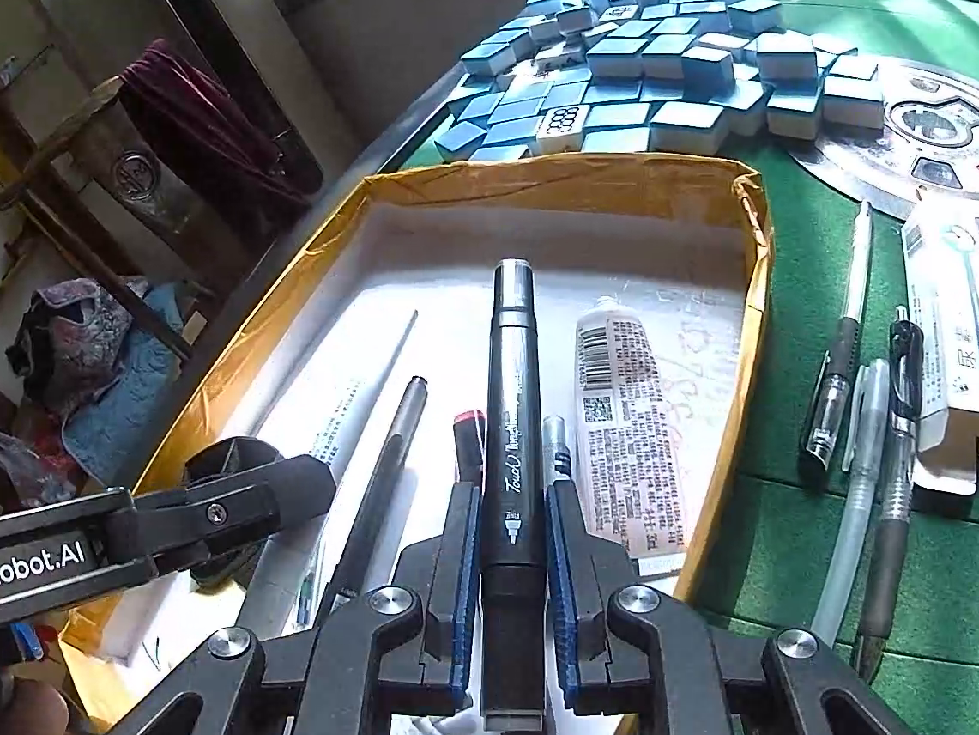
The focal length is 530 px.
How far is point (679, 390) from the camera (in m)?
0.186
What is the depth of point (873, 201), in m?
0.214
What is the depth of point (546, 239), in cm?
25.9
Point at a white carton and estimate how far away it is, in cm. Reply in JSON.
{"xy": [957, 336], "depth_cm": 14.1}
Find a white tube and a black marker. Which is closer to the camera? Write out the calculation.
White tube: at (626, 422), depth ≈ 17.3 cm
Black marker: at (512, 422), depth ≈ 13.3 cm
Comparison: 13.3 < 17.3
Closer to the camera: black marker
